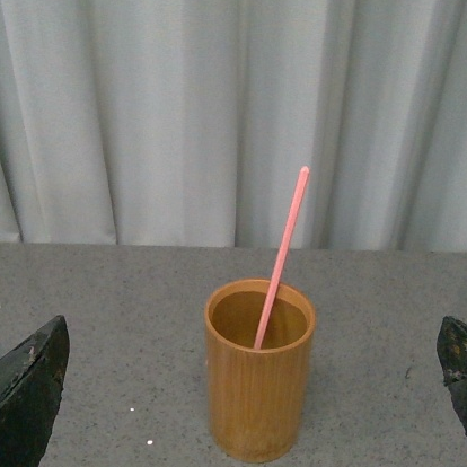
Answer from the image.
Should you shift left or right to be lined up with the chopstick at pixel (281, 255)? Right
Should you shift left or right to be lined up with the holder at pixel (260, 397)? Right
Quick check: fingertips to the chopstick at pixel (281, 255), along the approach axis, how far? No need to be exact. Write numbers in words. Twenty-two centimetres
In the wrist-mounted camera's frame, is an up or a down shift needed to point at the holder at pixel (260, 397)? Down
